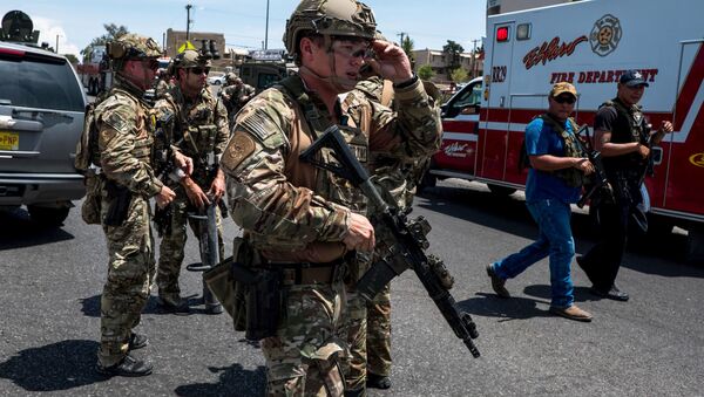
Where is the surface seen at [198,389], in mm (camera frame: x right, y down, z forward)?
(-838, 1046, 3643)

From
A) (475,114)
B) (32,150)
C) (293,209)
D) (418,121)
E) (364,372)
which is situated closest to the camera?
(293,209)

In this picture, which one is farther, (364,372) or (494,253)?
(494,253)

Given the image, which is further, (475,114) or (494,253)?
(475,114)

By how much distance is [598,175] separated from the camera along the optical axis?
5.32 metres

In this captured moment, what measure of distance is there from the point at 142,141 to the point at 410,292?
9.12 ft

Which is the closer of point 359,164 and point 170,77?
point 359,164

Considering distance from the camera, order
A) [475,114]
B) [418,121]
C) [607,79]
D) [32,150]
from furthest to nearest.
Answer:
[475,114] → [607,79] → [32,150] → [418,121]

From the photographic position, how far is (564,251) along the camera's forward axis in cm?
505

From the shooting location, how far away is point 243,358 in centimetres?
405

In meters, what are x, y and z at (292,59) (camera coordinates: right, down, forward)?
(-0.22, -0.52, 2.48)

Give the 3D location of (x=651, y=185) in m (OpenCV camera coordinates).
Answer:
(3.29, -0.14, 7.31)

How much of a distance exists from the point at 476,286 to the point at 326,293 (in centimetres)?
393

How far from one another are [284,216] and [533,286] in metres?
4.52

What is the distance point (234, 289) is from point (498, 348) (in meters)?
2.58

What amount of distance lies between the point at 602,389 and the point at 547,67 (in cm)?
566

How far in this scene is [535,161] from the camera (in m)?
5.10

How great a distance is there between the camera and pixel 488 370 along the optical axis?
4.04 m

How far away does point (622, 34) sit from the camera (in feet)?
24.9

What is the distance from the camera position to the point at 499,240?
26.3 ft

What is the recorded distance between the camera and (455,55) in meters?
73.2

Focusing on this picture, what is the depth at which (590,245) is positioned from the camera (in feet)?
26.3

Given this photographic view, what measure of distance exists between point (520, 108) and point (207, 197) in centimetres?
547
